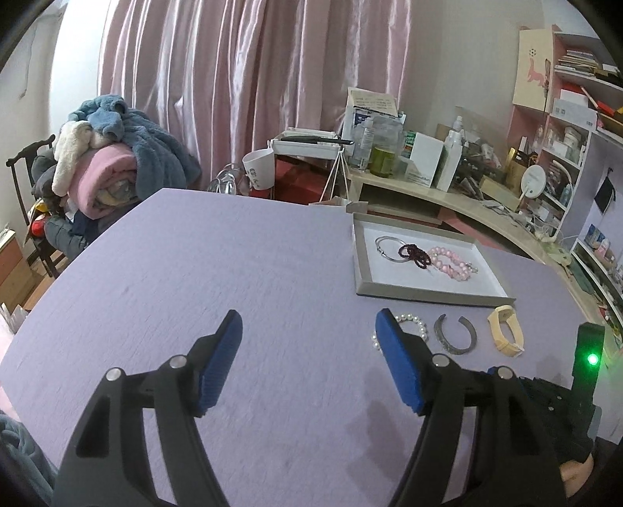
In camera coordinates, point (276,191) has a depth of 76.6 cm.
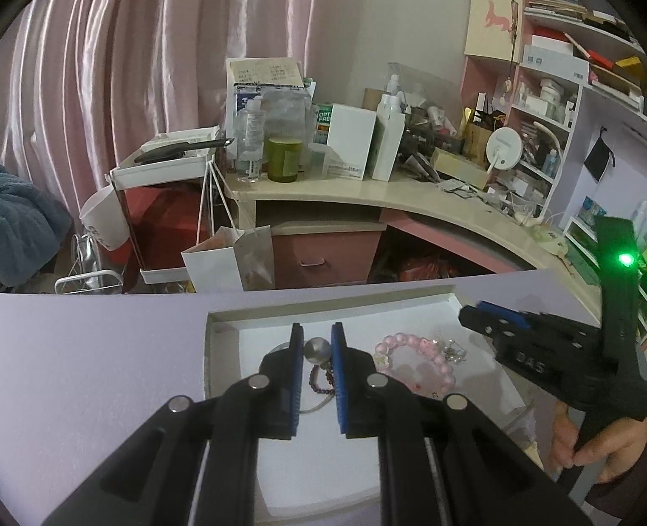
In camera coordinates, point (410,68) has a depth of 73.6 cm.
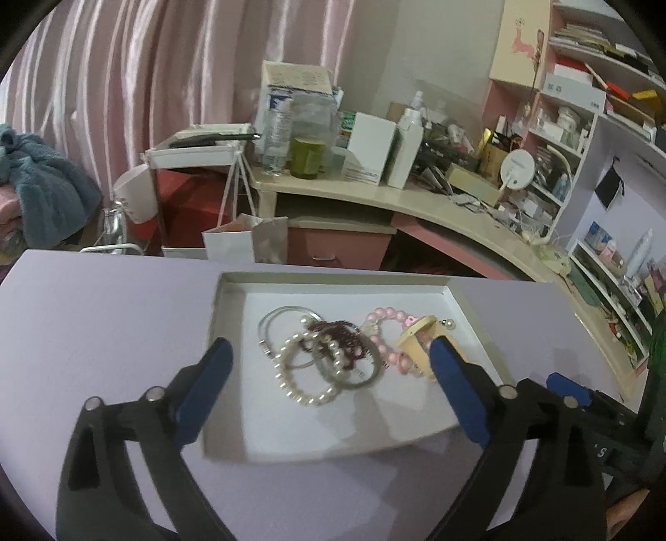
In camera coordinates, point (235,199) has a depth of 51.6 cm.
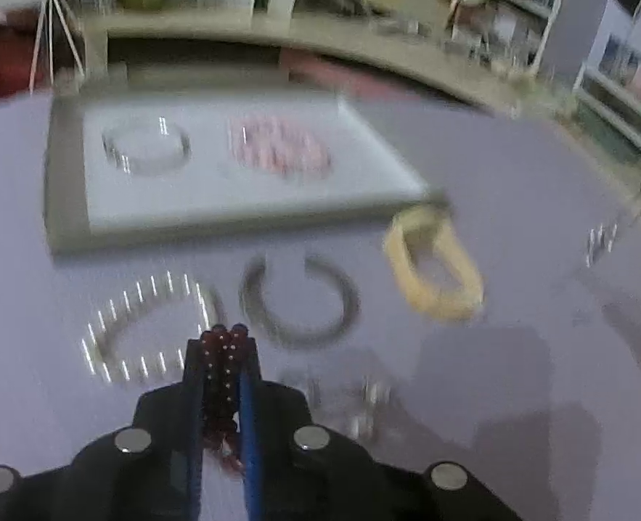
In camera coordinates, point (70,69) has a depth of 58.2 cm.
